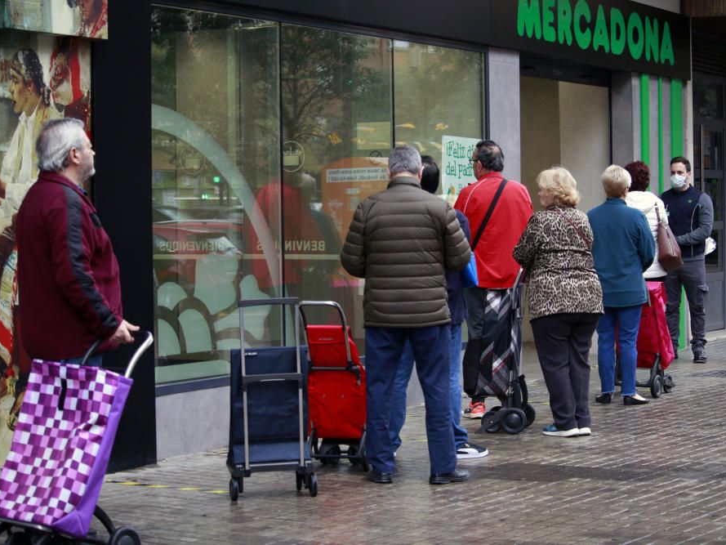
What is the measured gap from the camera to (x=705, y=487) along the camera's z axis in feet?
24.4

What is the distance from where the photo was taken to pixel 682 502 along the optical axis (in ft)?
23.0

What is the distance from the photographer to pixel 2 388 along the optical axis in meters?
7.58

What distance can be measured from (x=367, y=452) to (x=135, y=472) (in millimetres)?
1607

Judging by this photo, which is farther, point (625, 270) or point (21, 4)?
point (625, 270)

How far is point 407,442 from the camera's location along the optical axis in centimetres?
934

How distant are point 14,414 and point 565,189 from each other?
4.20 metres

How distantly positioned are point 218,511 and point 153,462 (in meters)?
1.65

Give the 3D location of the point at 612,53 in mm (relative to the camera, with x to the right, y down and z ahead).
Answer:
(2900, -2548, 14705)

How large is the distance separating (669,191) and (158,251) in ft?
24.2

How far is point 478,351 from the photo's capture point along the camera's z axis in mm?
9583

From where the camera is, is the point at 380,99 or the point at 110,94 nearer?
the point at 110,94

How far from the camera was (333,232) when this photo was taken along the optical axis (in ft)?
35.4

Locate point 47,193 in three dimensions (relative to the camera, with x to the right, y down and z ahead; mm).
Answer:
(-1441, -362, 5809)

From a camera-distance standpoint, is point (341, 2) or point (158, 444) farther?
point (341, 2)

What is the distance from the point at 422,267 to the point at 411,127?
174 inches

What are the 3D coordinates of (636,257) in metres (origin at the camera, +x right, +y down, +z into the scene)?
(2.29, -0.12, 10.56)

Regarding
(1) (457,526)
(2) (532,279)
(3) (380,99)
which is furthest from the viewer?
(3) (380,99)

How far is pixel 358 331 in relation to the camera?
11.0m

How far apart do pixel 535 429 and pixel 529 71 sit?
17.6 feet

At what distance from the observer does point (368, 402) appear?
7781 millimetres

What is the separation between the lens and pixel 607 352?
10.8 metres

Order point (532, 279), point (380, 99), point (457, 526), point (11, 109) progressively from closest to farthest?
point (457, 526) → point (11, 109) → point (532, 279) → point (380, 99)
